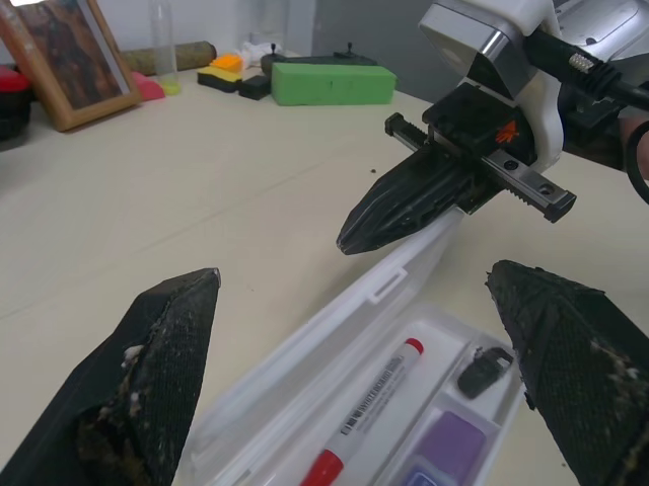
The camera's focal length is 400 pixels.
Operator: point column 437, row 214 or point column 31, row 94 nearer to camera
Robot: point column 437, row 214
Operator: checking depth order, point column 19, row 395 or point column 629, row 43 nearer the camera?
Robot: point column 629, row 43
Operator: Tell me the distance from the viewpoint to point column 467, row 339. [cm] A rough figure will do.
Robot: 29 cm
Operator: Distance of point column 391, row 406 from camera < 40 cm? (Y/N)
Robot: Y
Operator: So how far away from us is point column 234, row 68 in this picture in cm? A rough figure will do.
Robot: 71 cm
